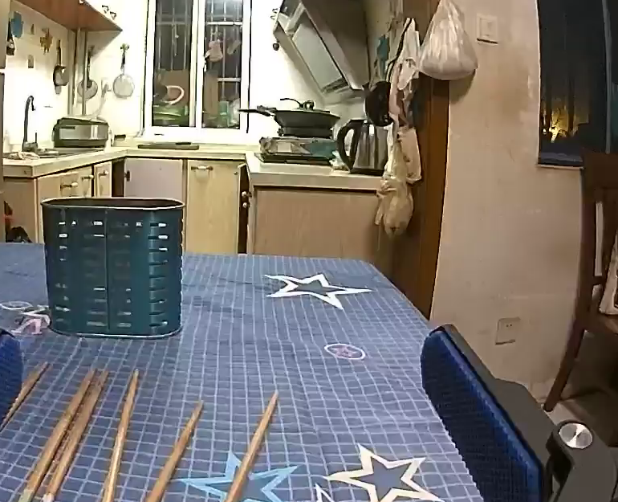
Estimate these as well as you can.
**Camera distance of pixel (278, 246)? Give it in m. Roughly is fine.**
About 1.74 m.

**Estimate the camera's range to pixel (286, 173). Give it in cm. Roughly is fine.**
Its depth is about 169 cm.

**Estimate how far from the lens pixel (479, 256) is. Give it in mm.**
1552 mm or so.

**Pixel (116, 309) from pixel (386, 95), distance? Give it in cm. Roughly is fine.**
About 127 cm.

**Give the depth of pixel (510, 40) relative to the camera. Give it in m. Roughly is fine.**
That's 1.41 m.

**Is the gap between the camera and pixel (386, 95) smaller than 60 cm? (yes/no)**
No

